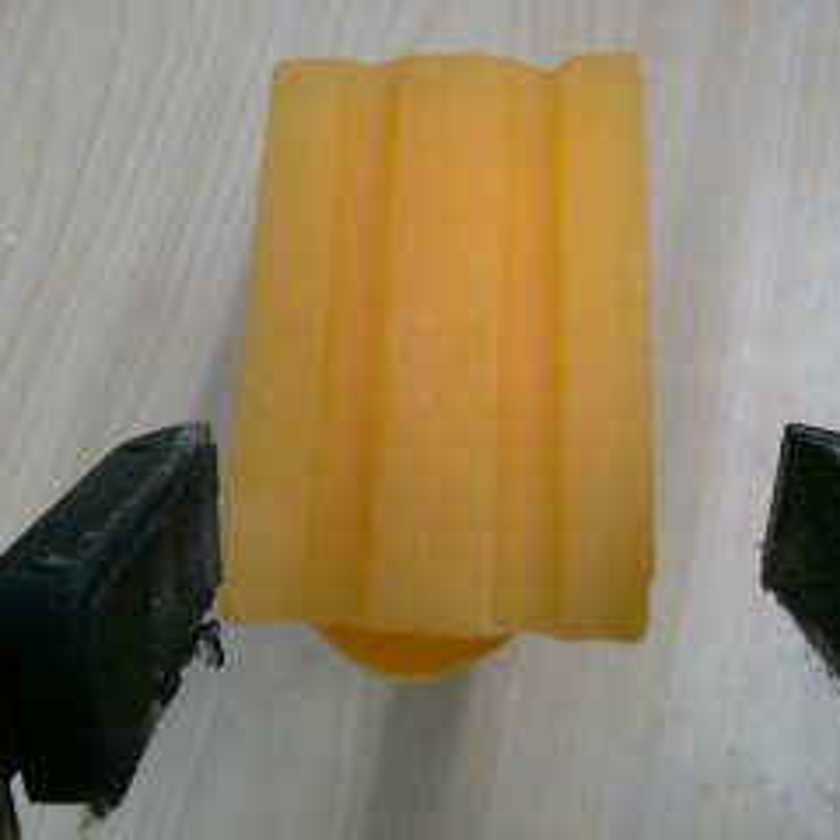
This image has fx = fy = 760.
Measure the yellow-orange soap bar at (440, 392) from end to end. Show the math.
Real size ≈ 10.4 cm
Edges: (436, 635), (446, 58)
Size in pixels = sqrt((446 - 436)^2 + (635 - 58)^2) = 577 px
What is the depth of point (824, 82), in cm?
23.2
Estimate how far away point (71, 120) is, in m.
0.25
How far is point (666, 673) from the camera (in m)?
0.19
